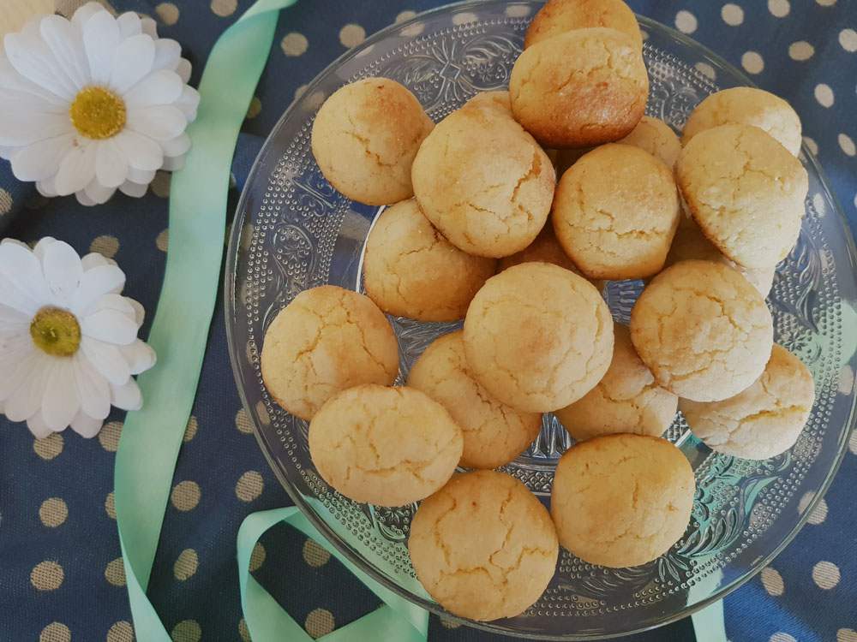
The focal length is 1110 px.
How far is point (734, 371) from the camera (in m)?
0.378
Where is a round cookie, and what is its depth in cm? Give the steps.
Position in the image: (483, 181)
Edge pixels: (446, 118), (523, 248)
Size in the image = sqrt((523 - 446)^2 + (248 - 118)^2) = 151 px
True size ≈ 5.2 cm
Depth = focal length * true size / size in the image = 1110 * 5.2 / 151 = 38.2 cm
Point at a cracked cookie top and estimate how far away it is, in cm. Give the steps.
Position in the image: (385, 444)
Edge pixels: (309, 437), (460, 451)
Size in the image = sqrt((460 - 309)^2 + (451 - 437)^2) = 152 px
True size ≈ 5.1 cm
Depth = focal length * true size / size in the image = 1110 * 5.1 / 152 = 37.2 cm
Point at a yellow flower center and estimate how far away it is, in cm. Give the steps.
Position in the image: (98, 113)
Edge pixels: (71, 104), (124, 122)
Size in the image = sqrt((124 - 71)^2 + (122 - 104)^2) = 56 px
True size ≈ 2.4 cm
Depth = focal length * true size / size in the image = 1110 * 2.4 / 56 = 47.6 cm
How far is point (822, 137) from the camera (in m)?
0.503
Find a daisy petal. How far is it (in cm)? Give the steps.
Position in the image: (132, 62)
Edge pixels: (116, 90), (146, 36)
Size in the image = sqrt((146 - 116)^2 + (90 - 36)^2) = 62 px
True size ≈ 2.6 cm
Depth = focal length * true size / size in the image = 1110 * 2.6 / 62 = 46.5 cm
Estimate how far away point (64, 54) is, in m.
0.455
